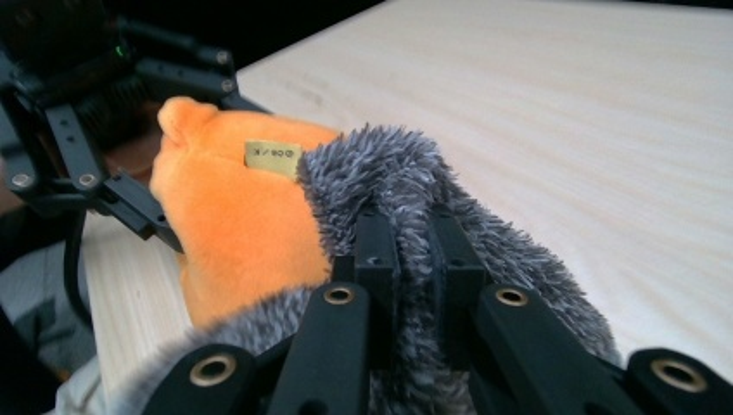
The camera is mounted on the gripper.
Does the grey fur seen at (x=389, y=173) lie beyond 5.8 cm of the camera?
yes
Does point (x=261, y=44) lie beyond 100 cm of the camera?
no
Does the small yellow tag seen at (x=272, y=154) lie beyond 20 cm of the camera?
no
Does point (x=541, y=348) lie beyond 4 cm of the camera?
yes
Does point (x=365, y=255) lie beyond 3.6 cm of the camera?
yes
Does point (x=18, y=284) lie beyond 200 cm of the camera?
no
